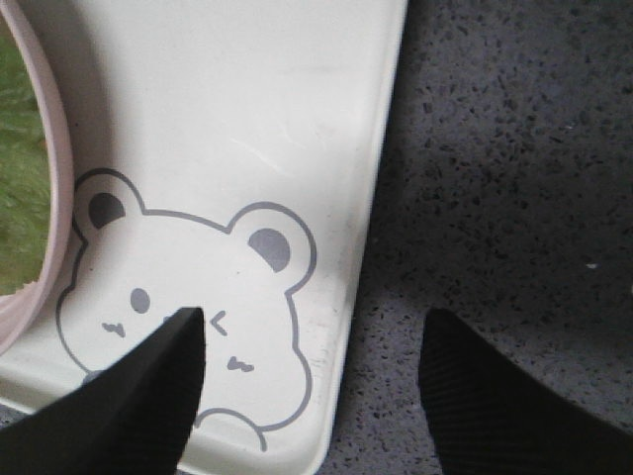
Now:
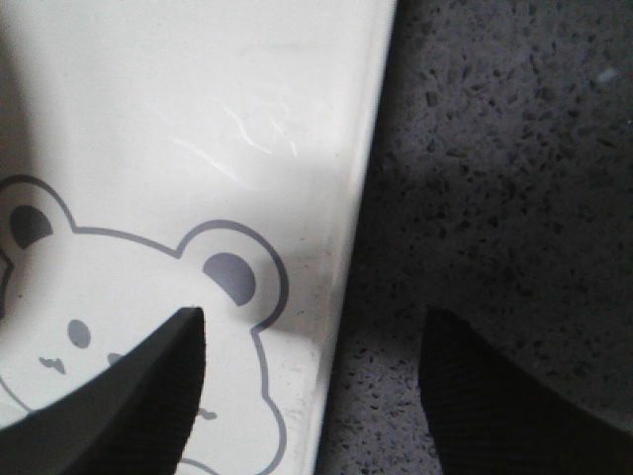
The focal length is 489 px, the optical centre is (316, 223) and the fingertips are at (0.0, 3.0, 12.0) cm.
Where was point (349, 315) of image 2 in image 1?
[364, 279]
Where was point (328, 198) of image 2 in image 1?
[350, 184]
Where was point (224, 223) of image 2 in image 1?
[266, 204]
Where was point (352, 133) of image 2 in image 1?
[369, 132]
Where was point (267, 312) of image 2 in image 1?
[299, 277]
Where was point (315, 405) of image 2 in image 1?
[336, 358]
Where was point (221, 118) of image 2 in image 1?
[267, 121]
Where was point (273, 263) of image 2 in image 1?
[305, 236]
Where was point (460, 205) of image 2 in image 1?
[450, 188]
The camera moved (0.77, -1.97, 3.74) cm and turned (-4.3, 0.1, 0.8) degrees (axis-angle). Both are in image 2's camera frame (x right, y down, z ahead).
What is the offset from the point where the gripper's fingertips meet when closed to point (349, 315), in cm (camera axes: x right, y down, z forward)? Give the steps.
Match in image 1: (364, 279)
Lens distortion: small
Without the rotation = (364, 279) rotated by (4.3, -0.1, -0.8) degrees = (363, 241)
Parallax in y = 241 - 315 = -74 px
Pixels from centre = 241 - 223 = 18 px
Depth = (focal length * move down - pixels from centre * move ahead) / parallax = (489 * (-1.97) - 18 * 3.74) / (-74) = (-963.33 - 67.32) / (-74) = -1030.65 / (-74) = 13.9 cm
Right of the camera = (x - centre x) * depth / focal length = (349 - 316) * 13.9 / 489 = 0.9 cm
Down from the camera = (y - centre y) * depth / focal length = (315 - 223) * 13.9 / 489 = 2.6 cm
From the fingertips = (right, down, depth) - fingertips = (0.9, 2.6, 13.9) - (0.0, 3.0, 12.0) = (0.9, -0.4, 1.9) cm
Would closing now pinch that exact spot? no
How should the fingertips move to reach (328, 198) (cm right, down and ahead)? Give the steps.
Match in image 1: (350, 184)
Lens distortion: small
Without the rotation = (350, 184) rotated by (4.3, -0.1, -0.8) degrees = (349, 146)
Parallax in y = 146 - 198 = -52 px
Pixels from centre = 146 - 223 = -77 px
Depth = (focal length * move down - pixels from centre * move ahead) / parallax = (489 * (-1.97) - (-77) * 3.74) / (-52) = (-963.33 - (-287.98)) / (-52) = -675.35 / (-52) = 13.0 cm
Right of the camera = (x - centre x) * depth / focal length = (328 - 316) * 13.0 / 489 = 0.3 cm
Down from the camera = (y - centre y) * depth / focal length = (198 - 223) * 13.0 / 489 = -0.7 cm
From the fingertips = (right, down, depth) - fingertips = (0.3, -0.7, 13.0) - (0.0, 3.0, 12.0) = (0.3, -3.7, 1.0) cm
Would closing now pinch that exact spot? no
